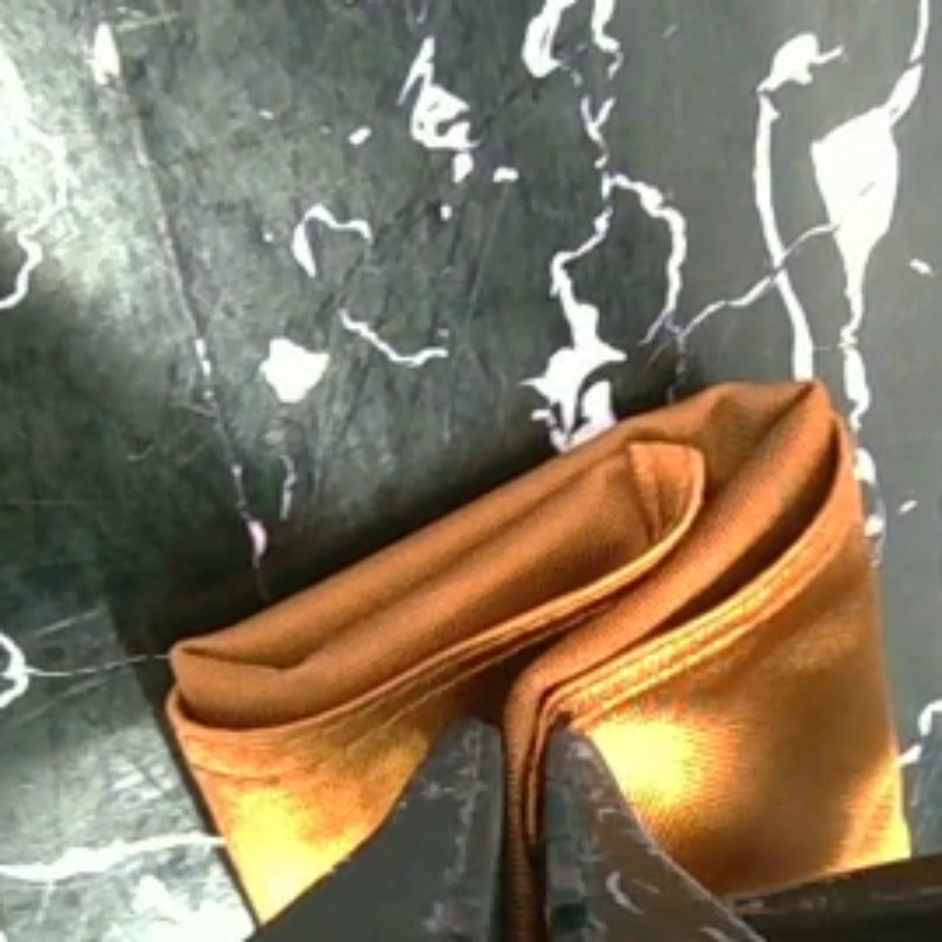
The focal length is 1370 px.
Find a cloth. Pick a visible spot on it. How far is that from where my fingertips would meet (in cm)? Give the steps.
Where the fingertips would meet: at (534, 761), depth ≈ 14.9 cm
Cloth: at (667, 597), depth ≈ 15.5 cm
Ahead = object depth - fingertip depth = 15.5 - 14.9 = 0.6 cm
Right of the fingertips ≈ 1.5 cm
Down from the fingertips ≈ -1.8 cm
Distance = sqrt(ahead^2 + right^2 + down^2) = sqrt(0.6^2 + 1.5^2 + (-1.8)^2) = 2.4 cm
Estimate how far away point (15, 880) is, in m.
0.147
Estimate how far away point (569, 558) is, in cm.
15.5
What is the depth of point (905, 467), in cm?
20.3
